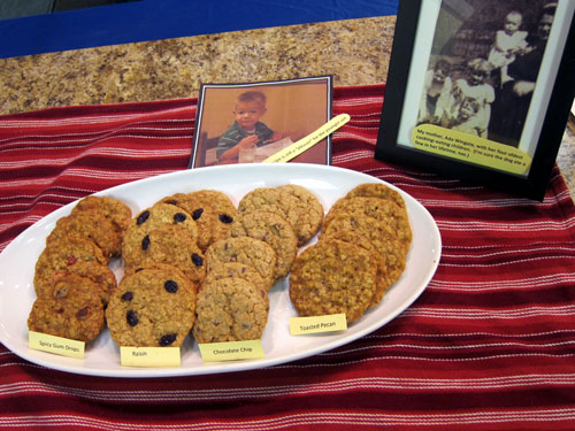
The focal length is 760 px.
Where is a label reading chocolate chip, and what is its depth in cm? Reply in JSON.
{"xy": [231, 351], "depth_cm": 63.1}
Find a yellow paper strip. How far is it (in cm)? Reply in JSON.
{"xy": [308, 140], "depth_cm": 84.7}
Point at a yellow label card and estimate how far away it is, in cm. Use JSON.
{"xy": [470, 148], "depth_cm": 75.3}
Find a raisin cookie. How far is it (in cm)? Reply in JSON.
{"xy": [152, 308], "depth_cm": 64.3}
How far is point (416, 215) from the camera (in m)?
0.71
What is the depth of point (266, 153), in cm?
84.8
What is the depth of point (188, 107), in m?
0.94
